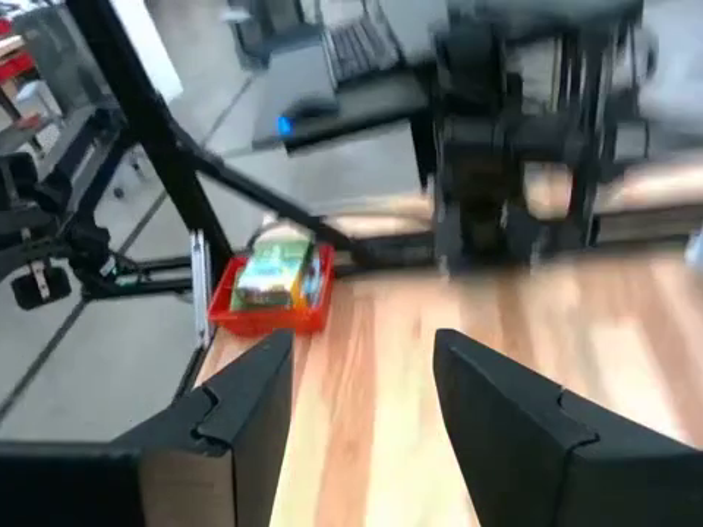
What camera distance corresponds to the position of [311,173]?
2.66 meters

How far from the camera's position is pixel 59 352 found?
2.05 meters

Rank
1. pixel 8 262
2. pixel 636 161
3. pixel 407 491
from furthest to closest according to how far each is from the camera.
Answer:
pixel 8 262 > pixel 407 491 > pixel 636 161

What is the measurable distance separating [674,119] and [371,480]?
378mm

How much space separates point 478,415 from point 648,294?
53.2cm

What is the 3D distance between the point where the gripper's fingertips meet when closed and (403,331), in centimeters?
46.5

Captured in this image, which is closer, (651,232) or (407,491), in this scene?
(407,491)

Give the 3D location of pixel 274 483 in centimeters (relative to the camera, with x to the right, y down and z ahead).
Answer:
(-1.4, 4.1, 8.7)

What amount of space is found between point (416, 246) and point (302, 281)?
0.17 meters

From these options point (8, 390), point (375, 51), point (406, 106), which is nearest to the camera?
point (406, 106)

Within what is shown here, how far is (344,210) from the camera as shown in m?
0.78

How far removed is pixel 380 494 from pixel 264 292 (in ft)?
0.81

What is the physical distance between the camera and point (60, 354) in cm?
203.7

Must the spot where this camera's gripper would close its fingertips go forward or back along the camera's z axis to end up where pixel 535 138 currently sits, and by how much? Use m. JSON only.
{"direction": "forward", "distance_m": 0.290}

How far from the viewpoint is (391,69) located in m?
1.00

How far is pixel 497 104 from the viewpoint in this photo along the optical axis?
0.42m

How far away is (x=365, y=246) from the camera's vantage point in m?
0.63

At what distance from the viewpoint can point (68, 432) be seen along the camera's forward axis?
5.541 ft

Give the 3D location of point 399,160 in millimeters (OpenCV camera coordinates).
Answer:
(245, -543, 2535)

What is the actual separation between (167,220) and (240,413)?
288.1 cm

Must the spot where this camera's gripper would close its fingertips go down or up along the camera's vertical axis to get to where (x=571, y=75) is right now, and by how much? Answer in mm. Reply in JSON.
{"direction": "up", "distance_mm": 164}

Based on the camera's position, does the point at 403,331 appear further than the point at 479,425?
Yes

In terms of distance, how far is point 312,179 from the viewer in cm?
260.6

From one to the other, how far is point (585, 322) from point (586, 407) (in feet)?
1.64

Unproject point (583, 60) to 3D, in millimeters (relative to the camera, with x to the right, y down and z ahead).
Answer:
(172, -151, 366)

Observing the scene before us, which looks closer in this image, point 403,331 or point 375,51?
point 403,331

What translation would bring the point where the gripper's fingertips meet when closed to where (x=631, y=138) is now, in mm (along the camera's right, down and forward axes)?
(203, -111, 255)
